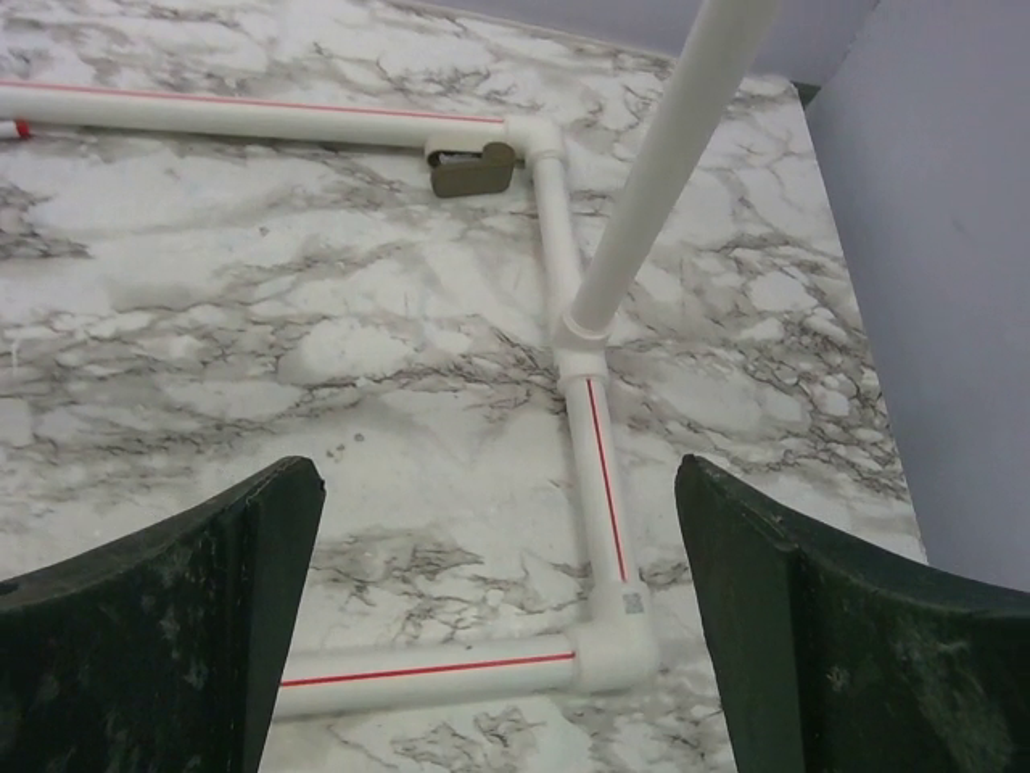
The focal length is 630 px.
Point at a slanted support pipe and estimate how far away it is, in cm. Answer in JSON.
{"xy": [660, 161], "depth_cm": 26.6}
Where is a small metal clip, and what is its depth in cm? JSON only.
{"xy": [470, 166], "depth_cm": 45.6}
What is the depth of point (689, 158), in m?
0.262
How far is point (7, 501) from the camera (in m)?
0.318
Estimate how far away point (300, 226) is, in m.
0.433
